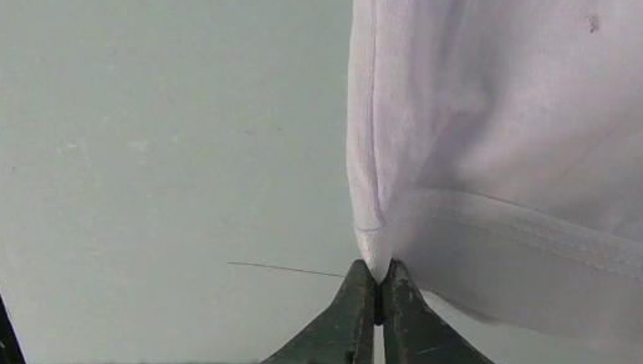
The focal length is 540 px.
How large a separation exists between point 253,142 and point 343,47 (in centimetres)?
3.7

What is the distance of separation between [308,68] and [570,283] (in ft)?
0.284

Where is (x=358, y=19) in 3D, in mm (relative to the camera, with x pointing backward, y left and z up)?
(-126, -9, 37)

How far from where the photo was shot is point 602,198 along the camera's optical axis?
0.400 feet

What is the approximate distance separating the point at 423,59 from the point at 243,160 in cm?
5.8

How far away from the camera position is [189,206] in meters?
0.164

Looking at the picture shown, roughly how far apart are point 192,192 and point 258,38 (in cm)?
5.0

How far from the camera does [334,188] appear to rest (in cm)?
14.7

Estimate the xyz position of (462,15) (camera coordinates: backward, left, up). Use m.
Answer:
(-0.119, -0.032, 0.037)

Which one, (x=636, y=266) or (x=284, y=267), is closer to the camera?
(x=636, y=266)

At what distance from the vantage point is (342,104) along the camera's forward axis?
5.41 inches

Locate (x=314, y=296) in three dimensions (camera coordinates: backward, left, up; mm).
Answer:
(-162, 2, -34)

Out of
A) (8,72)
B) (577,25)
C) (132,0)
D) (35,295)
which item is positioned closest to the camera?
(577,25)

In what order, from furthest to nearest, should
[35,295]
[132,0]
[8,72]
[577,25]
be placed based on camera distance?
1. [35,295]
2. [8,72]
3. [132,0]
4. [577,25]

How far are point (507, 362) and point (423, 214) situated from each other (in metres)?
0.052

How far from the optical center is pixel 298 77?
0.456 feet

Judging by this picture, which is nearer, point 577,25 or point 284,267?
point 577,25

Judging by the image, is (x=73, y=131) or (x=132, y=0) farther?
(x=73, y=131)

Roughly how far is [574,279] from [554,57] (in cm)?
5.7

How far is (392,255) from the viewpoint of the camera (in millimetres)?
143

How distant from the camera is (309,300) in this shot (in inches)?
6.39

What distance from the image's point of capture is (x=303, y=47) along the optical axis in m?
0.136

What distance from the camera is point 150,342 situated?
190mm
